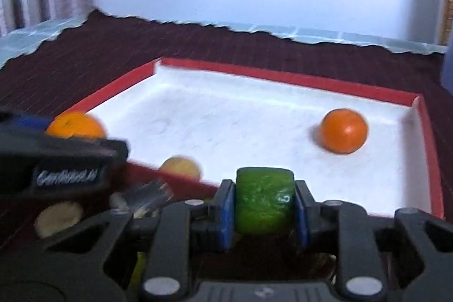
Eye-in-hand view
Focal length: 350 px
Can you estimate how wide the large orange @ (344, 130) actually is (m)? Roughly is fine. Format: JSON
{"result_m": 0.04}
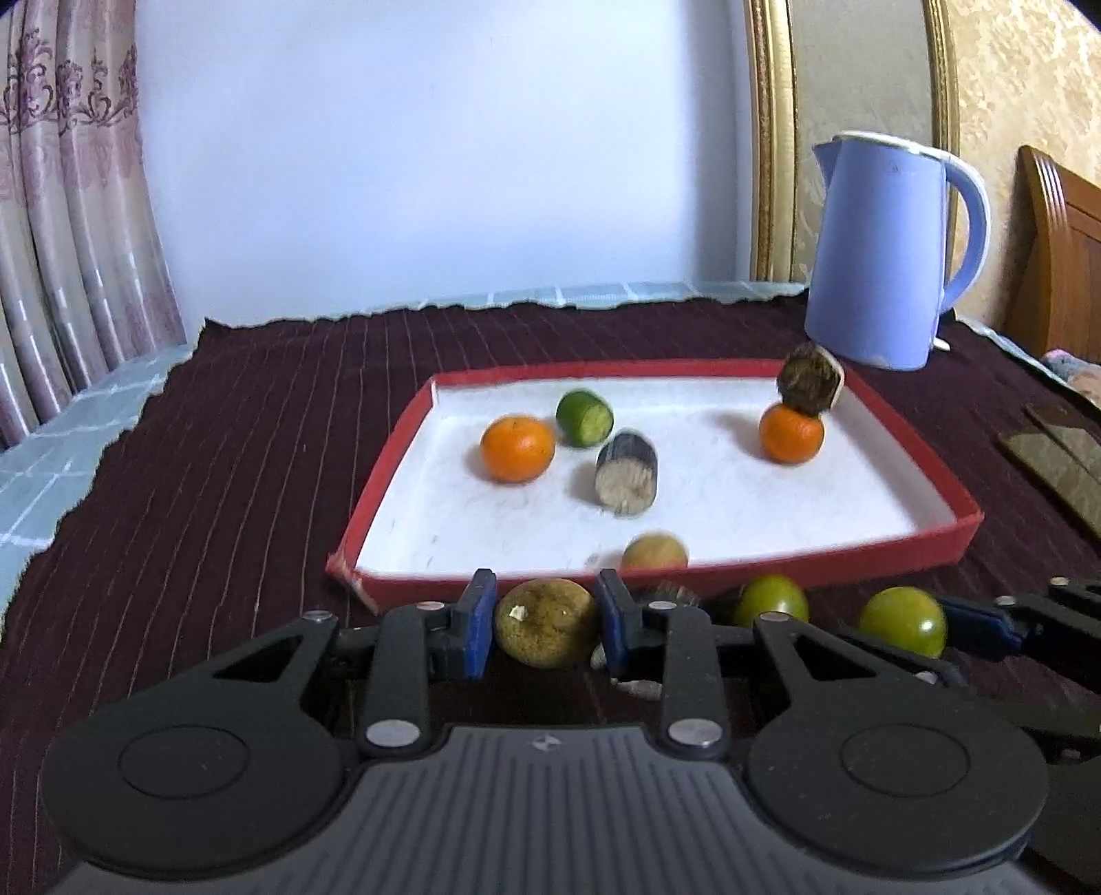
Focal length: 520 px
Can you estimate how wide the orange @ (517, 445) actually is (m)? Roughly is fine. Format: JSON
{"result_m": 0.04}
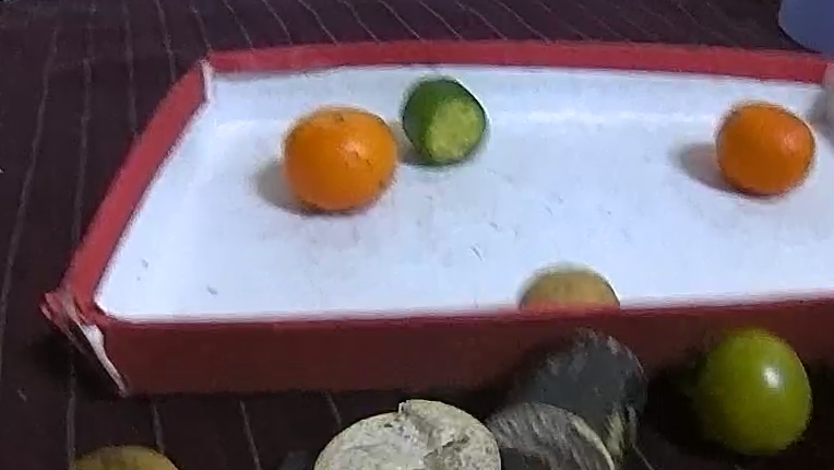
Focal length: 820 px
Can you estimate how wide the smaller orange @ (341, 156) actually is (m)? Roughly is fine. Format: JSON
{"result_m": 0.04}
